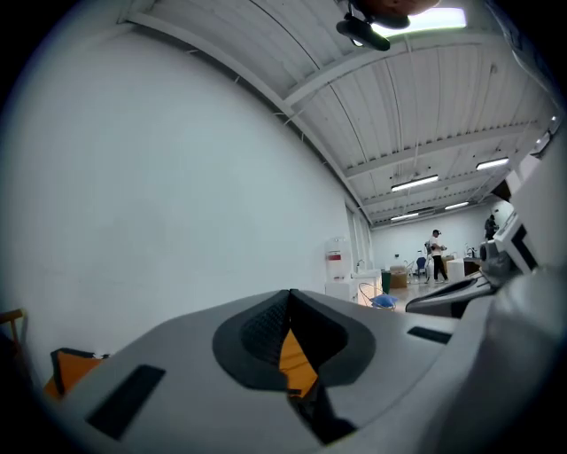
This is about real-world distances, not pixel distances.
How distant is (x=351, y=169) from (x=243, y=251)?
273.7cm

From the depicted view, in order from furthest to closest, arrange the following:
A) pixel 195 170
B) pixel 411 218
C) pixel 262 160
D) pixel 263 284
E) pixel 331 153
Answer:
1. pixel 411 218
2. pixel 331 153
3. pixel 262 160
4. pixel 263 284
5. pixel 195 170

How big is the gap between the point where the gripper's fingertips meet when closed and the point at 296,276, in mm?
993

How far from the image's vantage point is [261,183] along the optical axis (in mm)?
951

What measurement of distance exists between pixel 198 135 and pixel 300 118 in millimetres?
1347

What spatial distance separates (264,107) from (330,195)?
1.57m

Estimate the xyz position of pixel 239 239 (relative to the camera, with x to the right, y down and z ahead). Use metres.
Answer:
(-0.259, 0.076, 0.718)

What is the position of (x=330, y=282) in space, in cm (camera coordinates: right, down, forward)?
(48.0, 62.0, 137.2)

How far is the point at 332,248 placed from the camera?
1.48m

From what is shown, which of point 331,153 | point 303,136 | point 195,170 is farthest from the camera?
point 331,153

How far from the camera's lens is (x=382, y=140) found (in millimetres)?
1764

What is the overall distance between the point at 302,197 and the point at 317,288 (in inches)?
37.54

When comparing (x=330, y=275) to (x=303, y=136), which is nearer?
(x=330, y=275)

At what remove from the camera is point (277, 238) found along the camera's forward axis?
96.0 cm

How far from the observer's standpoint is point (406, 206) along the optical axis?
433.6 centimetres

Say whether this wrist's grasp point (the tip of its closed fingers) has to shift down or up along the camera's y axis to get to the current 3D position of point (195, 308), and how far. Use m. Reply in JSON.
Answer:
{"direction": "down", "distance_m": 0.297}

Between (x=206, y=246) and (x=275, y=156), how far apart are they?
3.267ft

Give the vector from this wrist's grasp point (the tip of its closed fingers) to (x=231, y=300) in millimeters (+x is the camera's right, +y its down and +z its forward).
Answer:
(-281, 317, 482)

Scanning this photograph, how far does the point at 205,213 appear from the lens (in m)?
0.60

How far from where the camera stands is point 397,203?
4.10m

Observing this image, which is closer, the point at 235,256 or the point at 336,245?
the point at 235,256

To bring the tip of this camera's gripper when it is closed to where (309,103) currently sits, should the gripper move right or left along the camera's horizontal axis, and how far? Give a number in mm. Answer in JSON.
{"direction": "right", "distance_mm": 280}

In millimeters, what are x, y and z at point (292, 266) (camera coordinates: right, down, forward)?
(51, 318, 1027)

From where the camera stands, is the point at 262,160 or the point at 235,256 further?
the point at 262,160

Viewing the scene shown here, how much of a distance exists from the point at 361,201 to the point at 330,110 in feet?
10.18

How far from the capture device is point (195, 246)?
1.727ft

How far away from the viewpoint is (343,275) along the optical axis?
4.369 feet
